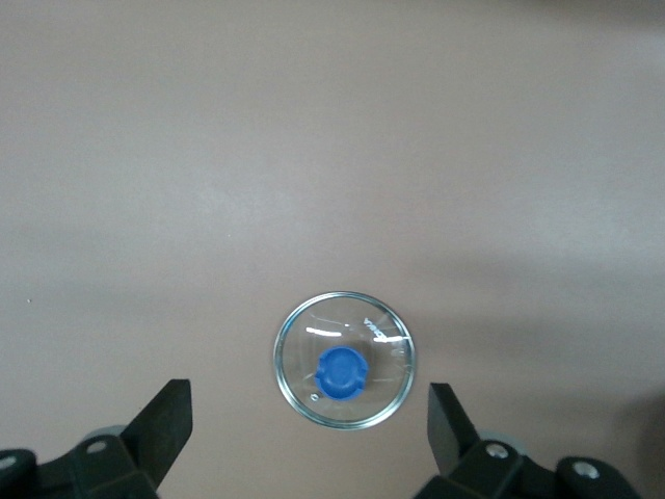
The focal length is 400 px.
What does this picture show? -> It shows a round transparent lid with a blue knob resting on a smooth greyish-beige surface, with the black fingers of a gripper reaching in from the bottom corners.
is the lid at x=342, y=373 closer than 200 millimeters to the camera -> nope
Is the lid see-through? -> Yes, it's clear.
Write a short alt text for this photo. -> A round clear lid with a blue knob lies on a plain pale surface between two black gripper fingers.
